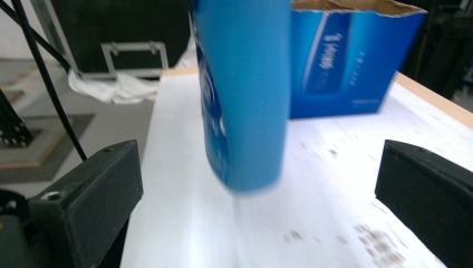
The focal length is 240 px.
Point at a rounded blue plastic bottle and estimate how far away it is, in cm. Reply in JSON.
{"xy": [242, 31], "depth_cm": 9.8}
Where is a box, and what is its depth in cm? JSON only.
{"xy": [354, 35], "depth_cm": 32.3}
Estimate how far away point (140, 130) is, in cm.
151.0
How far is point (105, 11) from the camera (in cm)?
158.2
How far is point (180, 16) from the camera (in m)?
1.647
